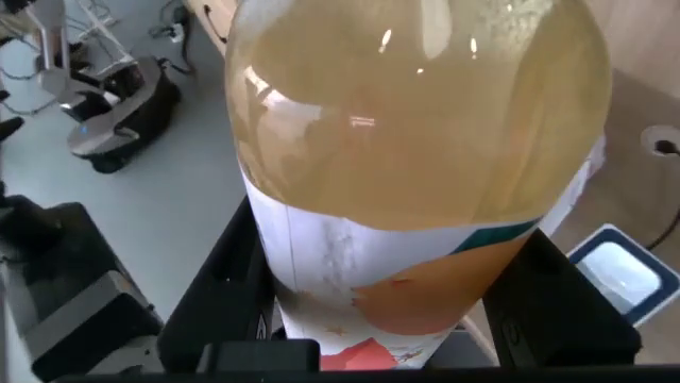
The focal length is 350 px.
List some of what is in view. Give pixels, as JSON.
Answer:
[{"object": "bottle", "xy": [426, 182]}, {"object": "scanner", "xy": [623, 270]}]

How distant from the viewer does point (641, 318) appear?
37.5 cm
